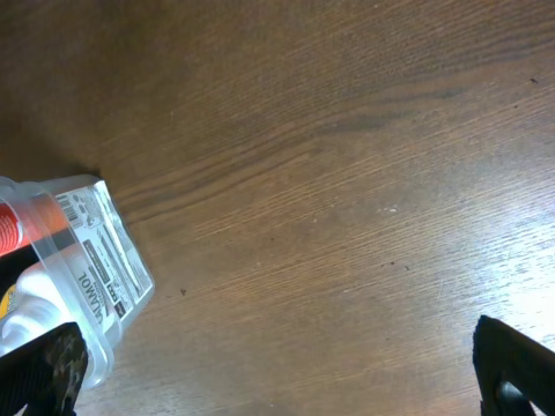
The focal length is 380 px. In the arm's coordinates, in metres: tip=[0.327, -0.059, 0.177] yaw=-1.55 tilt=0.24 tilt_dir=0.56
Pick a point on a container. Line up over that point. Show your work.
Container: pixel (97, 272)
Where the gripper would land: (299, 198)
Gap right in the picture ~ -0.125 m
Gap up in the picture ~ -0.038 m
Picture right, in the arm's axes = (cos(yaw), sin(yaw)) = (cos(-1.55), sin(-1.55)) = (0.021, -1.000)
Picture up, in the arm's axes = (-sin(yaw), cos(yaw)) = (1.000, 0.021)
Move = gap right * picture right + gap up * picture up = -0.125 * (0.021, -1.000) + (-0.038) * (1.000, 0.021) = (-0.041, 0.124) m
Target = tip + move = (0.327, -0.059) + (-0.041, 0.124) = (0.286, 0.065) m
Length of the move = sqrt((-0.041)**2 + 0.124**2) = 0.131 m
Lined up to begin with (within 0.02 m)? 0.131 >= 0.02, so no
